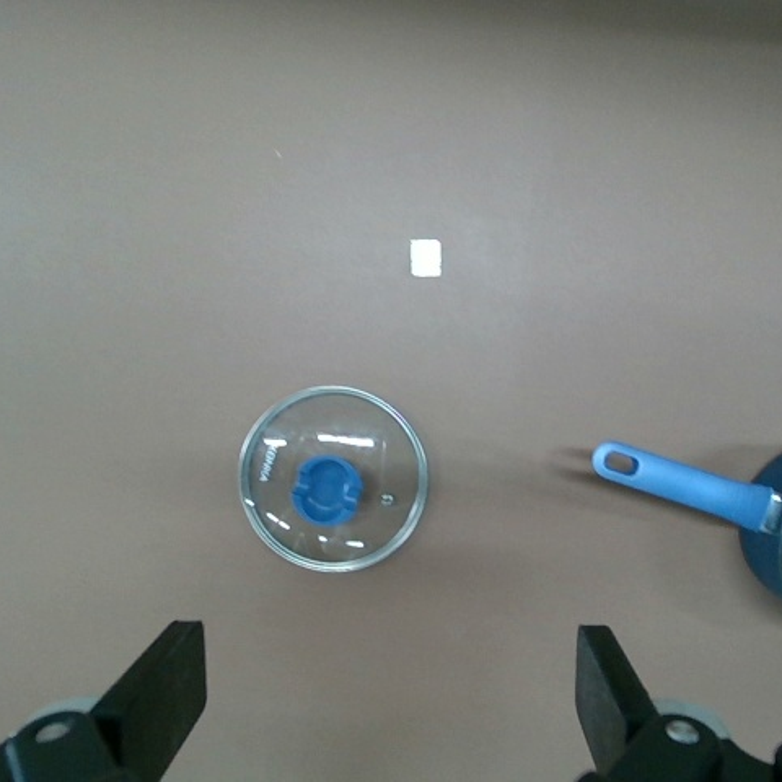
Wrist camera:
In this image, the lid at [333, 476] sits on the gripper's left.
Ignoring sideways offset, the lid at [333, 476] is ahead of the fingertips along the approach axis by 0.371m.
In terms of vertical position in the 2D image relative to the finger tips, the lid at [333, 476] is further up.
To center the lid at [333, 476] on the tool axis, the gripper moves 0.076m to the left and 0.037m down.
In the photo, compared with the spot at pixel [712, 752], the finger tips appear higher.
